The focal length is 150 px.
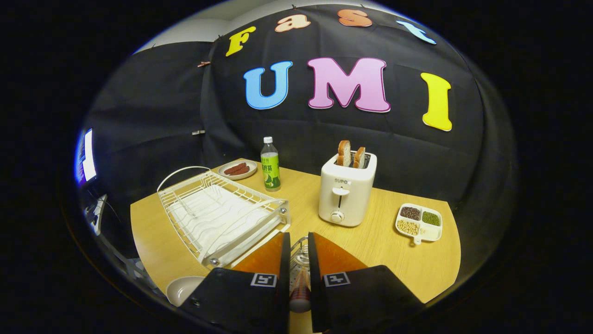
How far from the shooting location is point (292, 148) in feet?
2.427

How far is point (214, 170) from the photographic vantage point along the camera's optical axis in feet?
2.365

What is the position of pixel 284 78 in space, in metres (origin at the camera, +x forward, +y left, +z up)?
(0.578, 0.076, 0.513)

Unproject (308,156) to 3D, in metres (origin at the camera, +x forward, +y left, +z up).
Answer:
(0.718, -0.038, 0.094)

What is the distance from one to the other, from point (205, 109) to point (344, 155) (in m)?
1.092

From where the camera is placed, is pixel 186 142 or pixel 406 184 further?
pixel 186 142

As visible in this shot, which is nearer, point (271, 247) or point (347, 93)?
point (271, 247)

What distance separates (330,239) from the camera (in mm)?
319

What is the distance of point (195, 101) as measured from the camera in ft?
2.632

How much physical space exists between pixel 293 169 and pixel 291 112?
33.1cm

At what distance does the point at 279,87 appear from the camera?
24.08 inches

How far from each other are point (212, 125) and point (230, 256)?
1.045 meters

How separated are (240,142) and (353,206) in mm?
855

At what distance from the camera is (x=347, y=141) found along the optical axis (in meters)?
0.382

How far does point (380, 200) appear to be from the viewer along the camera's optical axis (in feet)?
1.451

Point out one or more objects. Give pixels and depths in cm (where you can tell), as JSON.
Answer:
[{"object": "spoon", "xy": [299, 290]}, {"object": "wooden table", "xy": [380, 241], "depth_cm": 28.7}, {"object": "wire basket", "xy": [301, 253]}, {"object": "plate", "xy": [183, 288]}, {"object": "dish rack", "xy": [222, 213], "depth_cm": 38.6}]

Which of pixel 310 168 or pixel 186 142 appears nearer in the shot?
pixel 310 168

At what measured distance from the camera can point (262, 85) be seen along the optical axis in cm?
64.5
